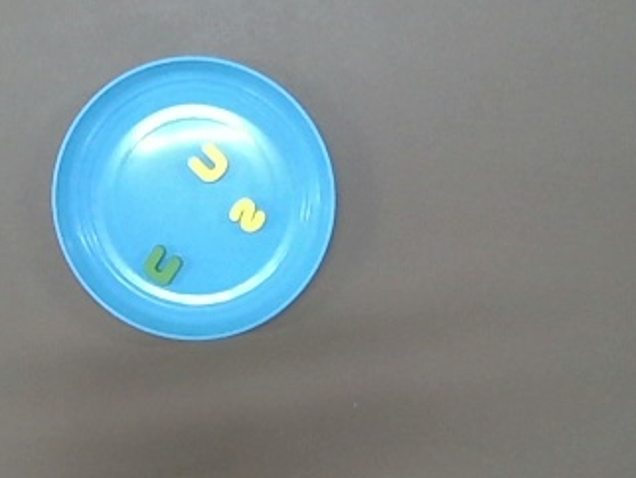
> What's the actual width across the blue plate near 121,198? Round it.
8 inches
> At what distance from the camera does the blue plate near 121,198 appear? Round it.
22 inches
